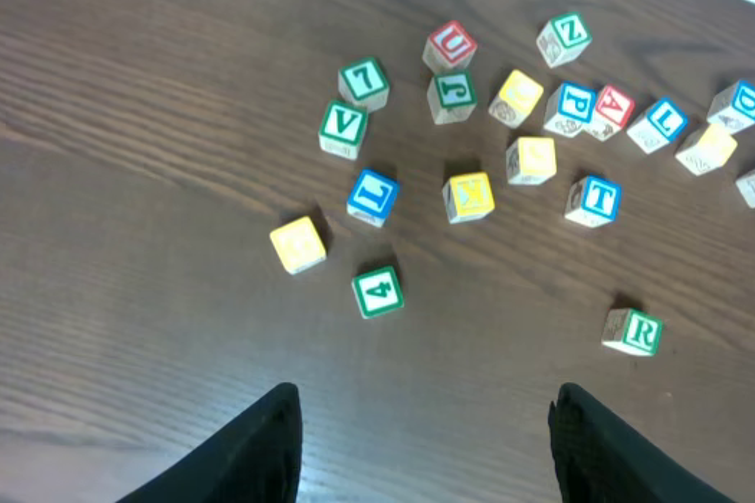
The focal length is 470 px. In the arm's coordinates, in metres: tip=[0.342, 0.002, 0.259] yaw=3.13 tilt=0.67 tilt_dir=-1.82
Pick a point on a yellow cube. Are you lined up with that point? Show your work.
Yellow cube: at (296, 243)
Spot straight below the gripper: (355, 353)
Gap right in the image: about -0.045 m
Gap up in the image: about 0.076 m
Image right, in the arm's axes = (cos(yaw), sin(yaw)) = (cos(3.13), sin(3.13)) = (-1.000, 0.012)
Image up, in the arm's axes = (-sin(yaw), cos(yaw)) = (-0.012, -1.000)
Move = gap right * image right + gap up * image up = -0.045 * (-1.000, 0.012) + 0.076 * (-0.012, -1.000) = (0.044, -0.077) m
Goal = tip + move = (0.342, 0.002) + (0.044, -0.077) = (0.386, -0.075) m
Distance to move = sqrt(0.044^2 + (-0.077)^2) = 0.089 m
Lined up (within 0.02 m)? 0.089 >= 0.02, so no
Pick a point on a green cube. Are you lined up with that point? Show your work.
Green cube: at (377, 288)
Spot straight below the gripper: (355, 353)
Gap right in the image: about 0.012 m
Gap up in the image: about 0.047 m
Image right, in the arm's axes = (cos(yaw), sin(yaw)) = (cos(3.13), sin(3.13)) = (-1.000, 0.012)
Image up, in the arm's axes = (-sin(yaw), cos(yaw)) = (-0.012, -1.000)
Move = gap right * image right + gap up * image up = 0.012 * (-1.000, 0.012) + 0.047 * (-0.012, -1.000) = (-0.013, -0.047) m
Goal = tip + move = (0.342, 0.002) + (-0.013, -0.047) = (0.329, -0.045) m
Distance to move = sqrt((-0.013)^2 + (-0.047)^2) = 0.049 m
Lined up (within 0.02 m)? 0.049 >= 0.02, so no
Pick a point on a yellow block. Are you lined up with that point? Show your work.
Yellow block: at (521, 92)
Spot straight below the gripper: (355, 353)
Gap right in the image: about 0.124 m
Gap up in the image: about 0.207 m
Image right, in the arm's axes = (cos(yaw), sin(yaw)) = (cos(3.13), sin(3.13)) = (-1.000, 0.012)
Image up, in the arm's axes = (-sin(yaw), cos(yaw)) = (-0.012, -1.000)
Move = gap right * image right + gap up * image up = 0.124 * (-1.000, 0.012) + 0.207 * (-0.012, -1.000) = (-0.126, -0.206) m
Goal = tip + move = (0.342, 0.002) + (-0.126, -0.206) = (0.216, -0.204) m
Distance to move = sqrt((-0.126)^2 + (-0.206)^2) = 0.241 m
Lined up (within 0.02 m)? 0.241 >= 0.02, so no
